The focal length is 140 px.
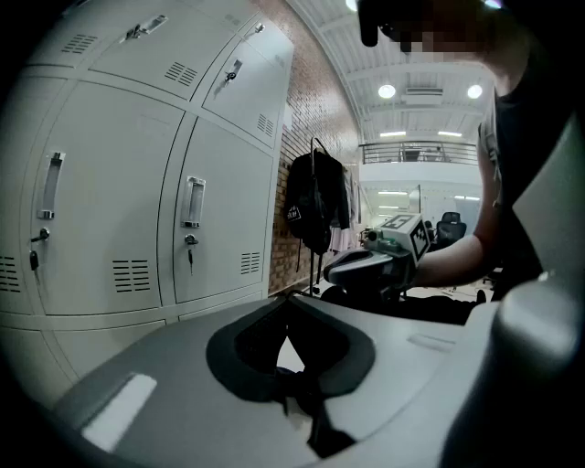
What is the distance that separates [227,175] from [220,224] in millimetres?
128

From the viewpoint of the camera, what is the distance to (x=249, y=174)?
0.375 metres

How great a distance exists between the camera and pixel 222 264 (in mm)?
329

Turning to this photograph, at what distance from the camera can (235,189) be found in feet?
1.127

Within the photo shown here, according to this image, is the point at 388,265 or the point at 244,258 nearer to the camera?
the point at 388,265

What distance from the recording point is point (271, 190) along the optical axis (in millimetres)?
464

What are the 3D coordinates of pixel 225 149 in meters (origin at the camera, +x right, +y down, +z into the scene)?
(-0.175, -0.215, 0.302)

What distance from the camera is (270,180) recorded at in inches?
17.74

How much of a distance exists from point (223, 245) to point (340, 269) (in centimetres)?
28.8

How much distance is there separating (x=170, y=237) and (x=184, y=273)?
0.279 feet

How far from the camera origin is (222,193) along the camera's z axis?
315mm

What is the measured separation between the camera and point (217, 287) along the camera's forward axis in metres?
0.316

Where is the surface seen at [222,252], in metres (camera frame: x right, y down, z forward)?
(-0.181, 0.051, 0.328)

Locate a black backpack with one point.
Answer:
(311, 206)

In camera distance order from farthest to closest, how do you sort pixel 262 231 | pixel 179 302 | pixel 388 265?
1. pixel 262 231
2. pixel 179 302
3. pixel 388 265

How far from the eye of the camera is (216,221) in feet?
1.012

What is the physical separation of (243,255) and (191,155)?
288 mm

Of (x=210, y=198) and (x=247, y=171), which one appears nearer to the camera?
(x=210, y=198)
